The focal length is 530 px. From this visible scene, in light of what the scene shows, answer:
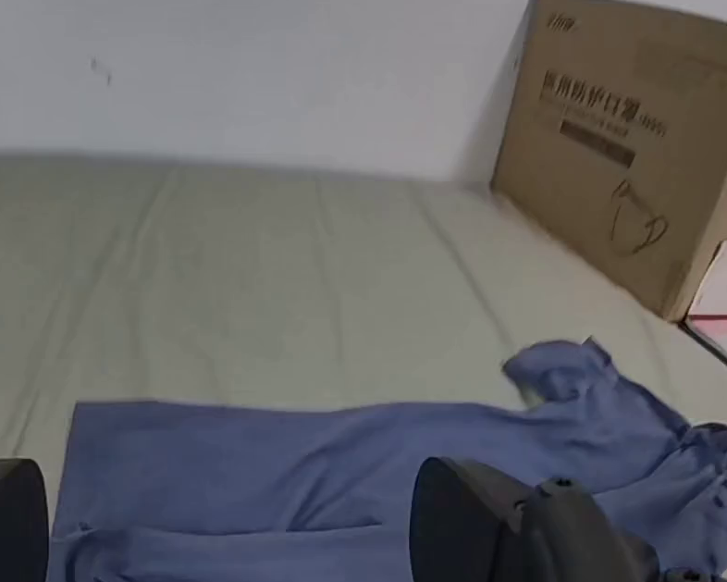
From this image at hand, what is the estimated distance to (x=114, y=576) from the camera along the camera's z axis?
269 mm

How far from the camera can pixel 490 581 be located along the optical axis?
0.083 meters

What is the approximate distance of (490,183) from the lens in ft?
4.249

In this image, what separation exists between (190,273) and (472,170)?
862mm

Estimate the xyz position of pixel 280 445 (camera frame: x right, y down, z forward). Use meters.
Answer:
(-0.061, 0.123, 0.404)

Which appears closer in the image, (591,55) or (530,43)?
(591,55)

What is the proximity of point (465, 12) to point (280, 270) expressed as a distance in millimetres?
772

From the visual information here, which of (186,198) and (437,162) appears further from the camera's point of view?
(437,162)

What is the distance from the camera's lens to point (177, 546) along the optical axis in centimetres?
30.2

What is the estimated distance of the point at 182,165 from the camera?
3.071ft

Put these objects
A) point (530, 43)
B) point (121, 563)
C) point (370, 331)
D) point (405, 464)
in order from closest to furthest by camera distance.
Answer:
point (121, 563) → point (405, 464) → point (370, 331) → point (530, 43)

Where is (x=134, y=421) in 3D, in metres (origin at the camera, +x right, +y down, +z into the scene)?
(-0.176, 0.107, 0.382)

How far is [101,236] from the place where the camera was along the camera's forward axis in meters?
0.625

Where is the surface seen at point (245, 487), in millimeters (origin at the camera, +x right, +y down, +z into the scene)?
(-79, 143, 359)

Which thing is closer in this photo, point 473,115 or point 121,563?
point 121,563

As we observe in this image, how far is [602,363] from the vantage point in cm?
62.5

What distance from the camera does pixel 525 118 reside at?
45.86 inches

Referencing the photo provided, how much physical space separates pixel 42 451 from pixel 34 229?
0.393 meters

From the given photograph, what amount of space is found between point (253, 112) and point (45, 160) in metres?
0.419

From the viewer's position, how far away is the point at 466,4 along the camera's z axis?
1.035 metres

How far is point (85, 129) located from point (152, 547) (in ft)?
2.771

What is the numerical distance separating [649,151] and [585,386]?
0.515 m

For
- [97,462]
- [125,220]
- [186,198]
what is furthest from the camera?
[186,198]
